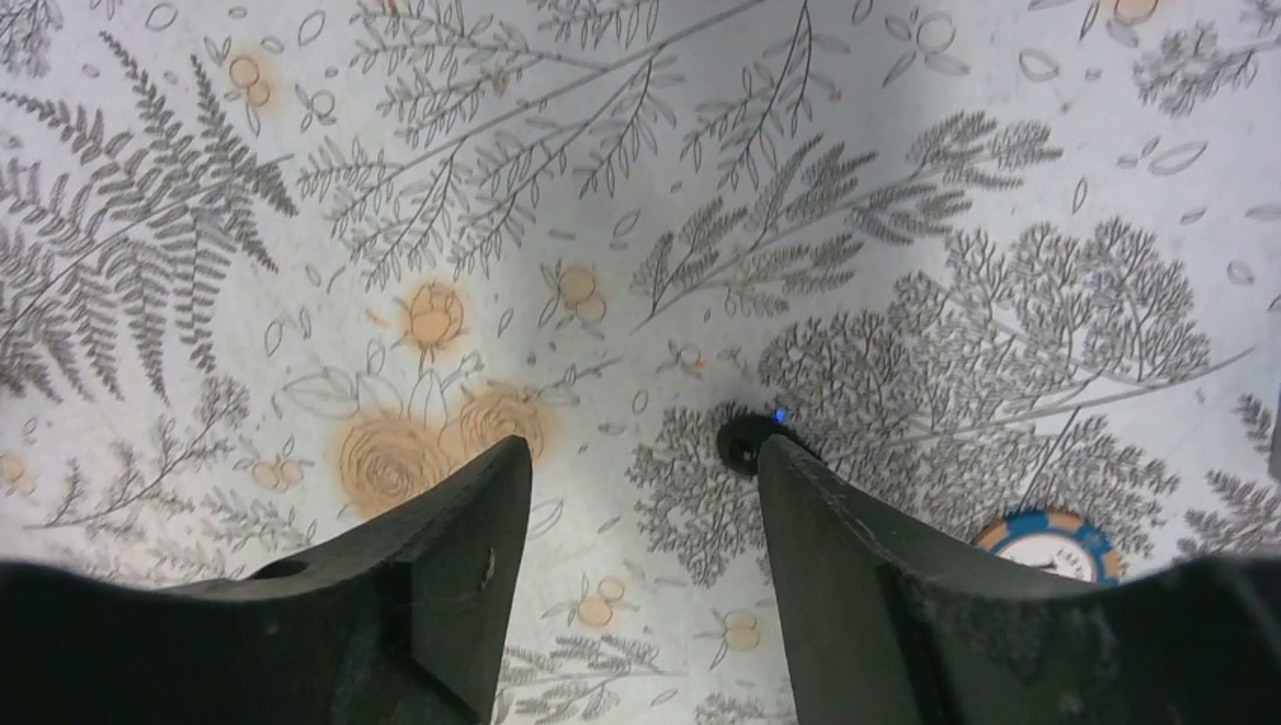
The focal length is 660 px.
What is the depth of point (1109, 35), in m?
0.144
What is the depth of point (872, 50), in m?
0.153
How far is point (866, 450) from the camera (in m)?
0.181
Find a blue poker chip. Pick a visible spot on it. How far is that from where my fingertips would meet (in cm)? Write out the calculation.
Where the fingertips would meet: at (643, 450), depth ≈ 14.9 cm
Blue poker chip: at (1047, 539), depth ≈ 17.7 cm
Ahead = object depth − fingertip depth = 17.7 − 14.9 = 2.8 cm
Right of the fingertips ≈ 11.0 cm
Down from the fingertips ≈ 2.8 cm
Distance = √(ahead² + right² + down²) = √(2.8² + 11.0² + 2.8²) = 11.7 cm
